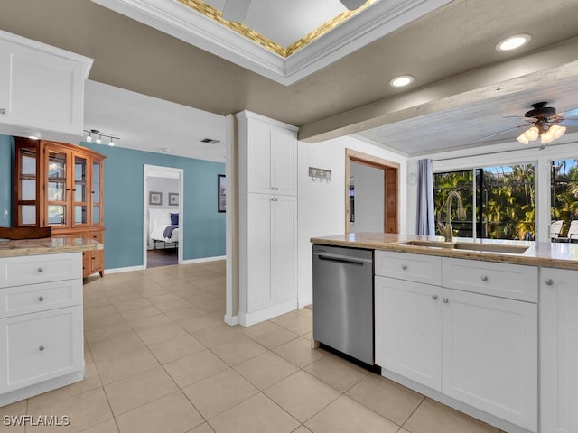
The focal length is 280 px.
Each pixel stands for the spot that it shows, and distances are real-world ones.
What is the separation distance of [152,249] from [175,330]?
21.7 ft

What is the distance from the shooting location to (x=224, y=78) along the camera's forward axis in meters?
2.24

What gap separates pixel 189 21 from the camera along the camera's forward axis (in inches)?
64.4

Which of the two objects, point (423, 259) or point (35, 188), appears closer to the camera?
point (423, 259)

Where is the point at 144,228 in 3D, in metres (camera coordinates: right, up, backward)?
(-2.84, -0.24, -5.50)

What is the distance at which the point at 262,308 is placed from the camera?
3.05 m

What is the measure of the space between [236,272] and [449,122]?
342cm

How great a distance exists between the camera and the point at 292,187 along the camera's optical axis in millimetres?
3385

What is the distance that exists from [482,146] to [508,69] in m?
3.62

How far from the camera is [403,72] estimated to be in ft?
6.93

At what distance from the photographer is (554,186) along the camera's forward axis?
14.7 ft

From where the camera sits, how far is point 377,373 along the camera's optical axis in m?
2.01

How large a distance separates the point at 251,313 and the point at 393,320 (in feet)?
5.14

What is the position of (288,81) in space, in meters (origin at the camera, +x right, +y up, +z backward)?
(0.00, 1.09, -2.26)

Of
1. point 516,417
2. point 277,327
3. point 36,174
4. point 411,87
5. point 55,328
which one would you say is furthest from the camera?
point 36,174

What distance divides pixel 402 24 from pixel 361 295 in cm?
171

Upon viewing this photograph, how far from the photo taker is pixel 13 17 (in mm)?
1546

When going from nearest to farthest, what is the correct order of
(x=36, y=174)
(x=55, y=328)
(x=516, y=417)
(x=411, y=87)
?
(x=516, y=417) < (x=55, y=328) < (x=411, y=87) < (x=36, y=174)

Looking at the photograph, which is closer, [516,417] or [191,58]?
[516,417]

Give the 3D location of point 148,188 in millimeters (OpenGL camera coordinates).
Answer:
(-4431, 898, -8844)

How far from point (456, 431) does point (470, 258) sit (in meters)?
0.91

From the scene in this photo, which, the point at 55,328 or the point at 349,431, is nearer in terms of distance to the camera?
the point at 349,431

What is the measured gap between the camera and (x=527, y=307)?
4.45 ft
